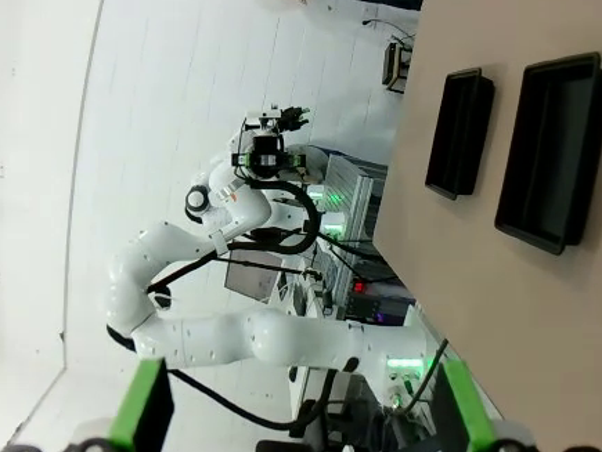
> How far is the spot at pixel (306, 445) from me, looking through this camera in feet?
10.1
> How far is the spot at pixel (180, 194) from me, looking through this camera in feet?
12.3
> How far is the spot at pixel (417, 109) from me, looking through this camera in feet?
3.2
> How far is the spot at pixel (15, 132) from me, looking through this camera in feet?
11.5
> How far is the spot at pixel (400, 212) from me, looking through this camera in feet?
3.3
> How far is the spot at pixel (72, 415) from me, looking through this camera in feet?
11.5
